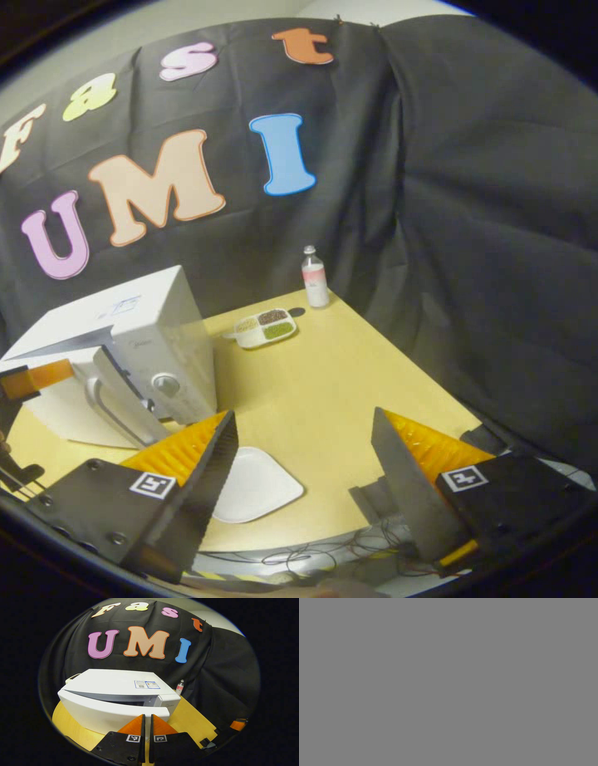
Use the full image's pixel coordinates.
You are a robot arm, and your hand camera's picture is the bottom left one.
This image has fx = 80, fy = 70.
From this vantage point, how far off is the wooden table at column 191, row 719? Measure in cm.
39.1 cm
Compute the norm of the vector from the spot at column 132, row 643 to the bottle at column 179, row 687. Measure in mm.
579 mm
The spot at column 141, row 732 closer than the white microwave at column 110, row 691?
yes
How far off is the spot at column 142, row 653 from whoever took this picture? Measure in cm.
57.9 cm
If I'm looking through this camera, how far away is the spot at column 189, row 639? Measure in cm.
58.3 cm
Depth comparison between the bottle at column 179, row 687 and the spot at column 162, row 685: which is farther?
the bottle at column 179, row 687
